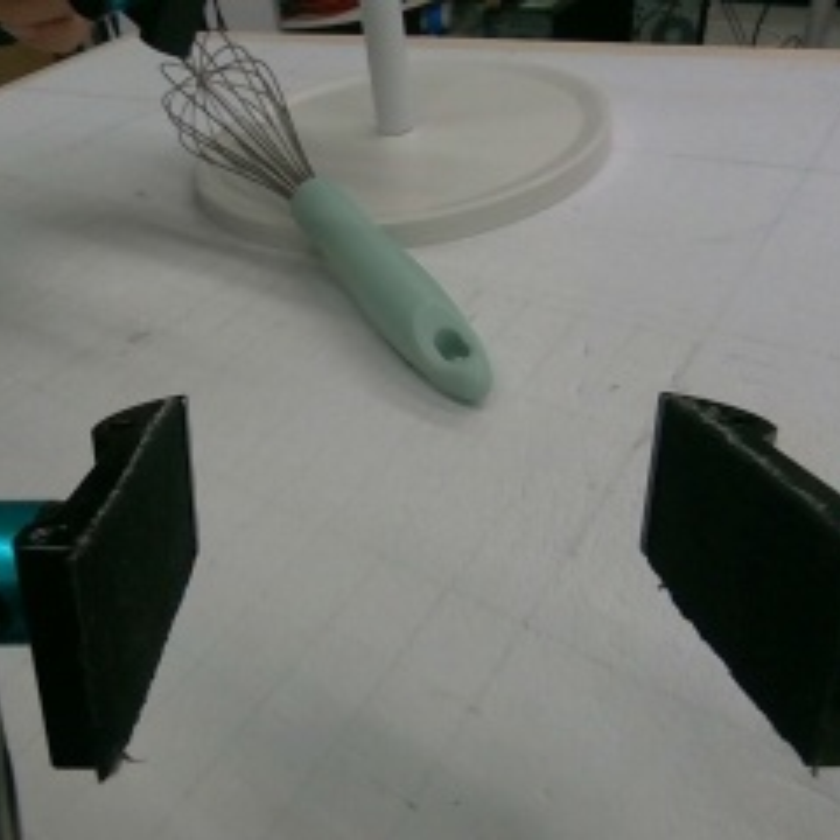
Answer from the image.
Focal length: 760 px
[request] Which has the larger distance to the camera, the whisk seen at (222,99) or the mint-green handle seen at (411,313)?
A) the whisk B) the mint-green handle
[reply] A) the whisk
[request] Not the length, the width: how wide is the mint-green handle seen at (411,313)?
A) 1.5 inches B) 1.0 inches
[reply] B) 1.0 inches
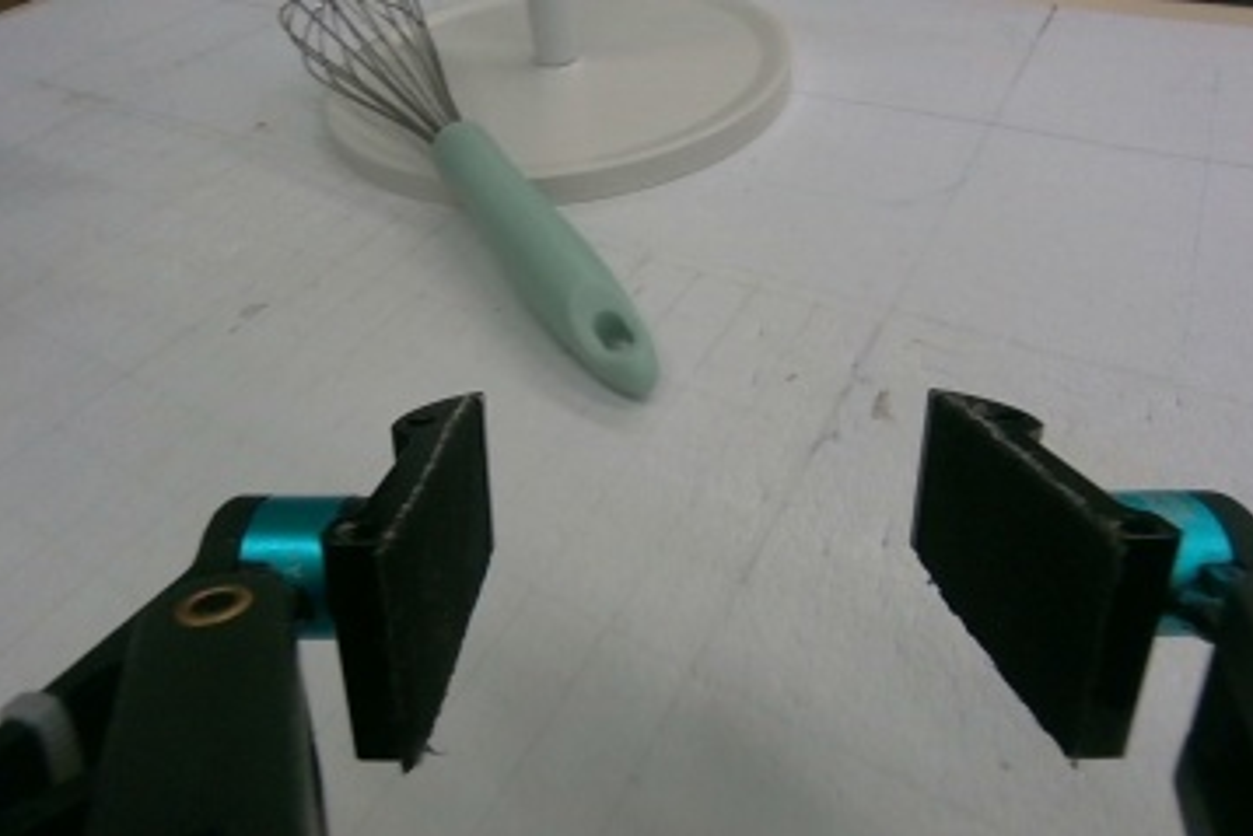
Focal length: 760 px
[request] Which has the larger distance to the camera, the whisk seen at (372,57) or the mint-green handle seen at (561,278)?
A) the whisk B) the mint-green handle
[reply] A) the whisk
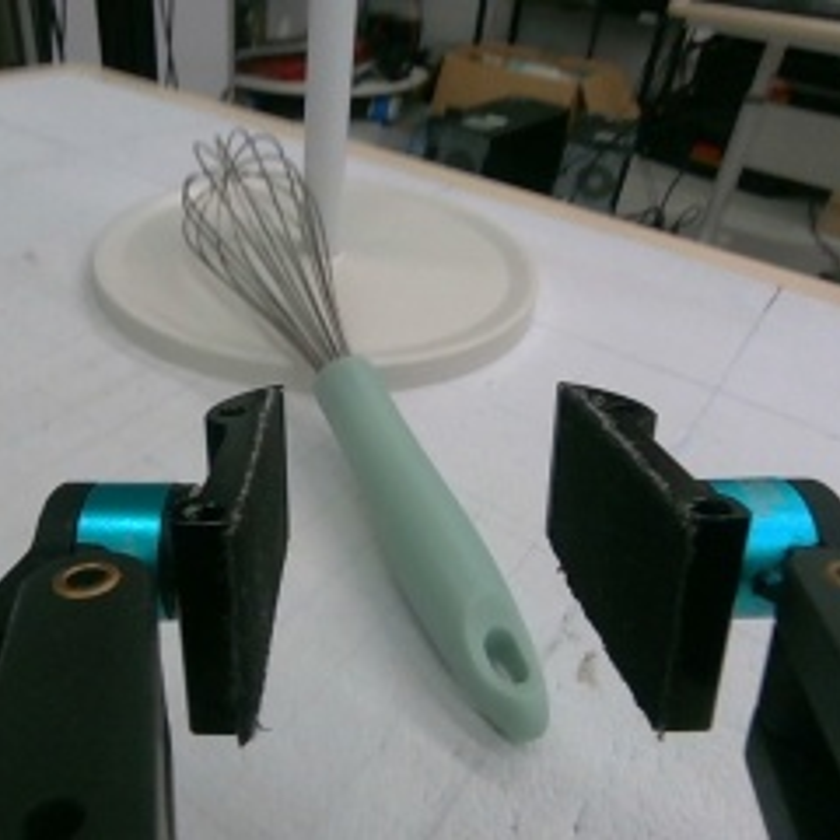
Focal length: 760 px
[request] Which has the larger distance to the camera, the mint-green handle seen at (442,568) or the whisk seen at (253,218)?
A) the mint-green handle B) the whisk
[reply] B) the whisk
